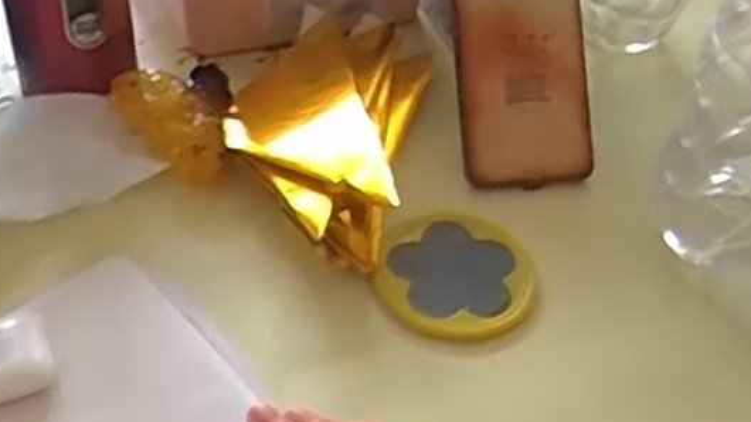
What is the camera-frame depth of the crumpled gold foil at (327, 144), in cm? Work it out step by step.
Opposite edges: (412, 25), (346, 267)
Physical size parallel to the image plane ~ 14.0 cm
Apparent size = sqrt((412 - 346)**2 + (267 - 25)**2) = 251 px
Focal length ~ 990 px
Depth = focal length * physical size / apparent size = 990 * 14.0 / 251 = 55.2 cm
